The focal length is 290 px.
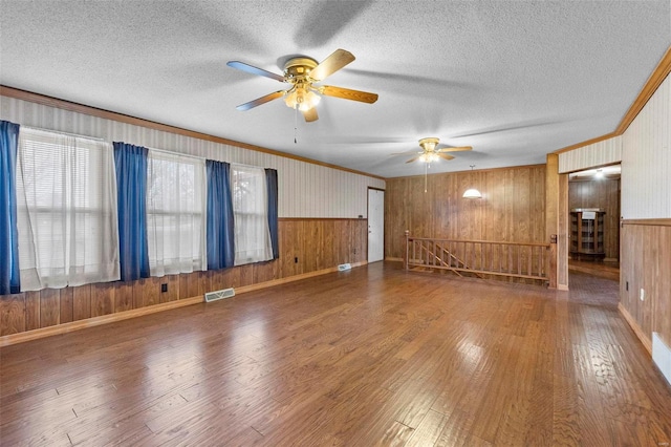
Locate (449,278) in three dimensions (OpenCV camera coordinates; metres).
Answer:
(2.32, 1.12, 5.87)

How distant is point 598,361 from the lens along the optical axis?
247 cm

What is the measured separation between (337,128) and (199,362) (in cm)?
317

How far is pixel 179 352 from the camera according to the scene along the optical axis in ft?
8.71

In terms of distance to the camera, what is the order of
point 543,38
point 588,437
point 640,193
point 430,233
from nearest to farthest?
1. point 588,437
2. point 543,38
3. point 640,193
4. point 430,233

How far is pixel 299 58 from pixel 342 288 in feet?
12.4

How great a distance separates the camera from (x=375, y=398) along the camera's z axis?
197 centimetres

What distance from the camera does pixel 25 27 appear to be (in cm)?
188

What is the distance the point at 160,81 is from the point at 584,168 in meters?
5.95

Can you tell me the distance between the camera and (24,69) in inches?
94.8

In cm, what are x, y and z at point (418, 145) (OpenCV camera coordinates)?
(140, -131, 482)

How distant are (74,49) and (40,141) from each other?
1.42 metres

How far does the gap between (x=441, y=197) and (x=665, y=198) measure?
5.38 m

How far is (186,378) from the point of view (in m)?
2.22

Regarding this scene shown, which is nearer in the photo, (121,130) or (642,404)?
(642,404)

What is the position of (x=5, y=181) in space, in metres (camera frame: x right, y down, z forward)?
(-3.10, -0.40, 2.71)

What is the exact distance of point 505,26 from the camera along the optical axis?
185 centimetres

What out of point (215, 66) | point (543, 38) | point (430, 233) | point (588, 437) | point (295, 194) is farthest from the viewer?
point (430, 233)

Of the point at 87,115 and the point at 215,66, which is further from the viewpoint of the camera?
the point at 87,115

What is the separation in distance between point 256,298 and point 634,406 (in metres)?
4.08

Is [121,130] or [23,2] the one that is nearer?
[23,2]

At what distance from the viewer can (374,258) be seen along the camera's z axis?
8289 mm

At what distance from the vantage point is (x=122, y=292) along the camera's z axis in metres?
3.54
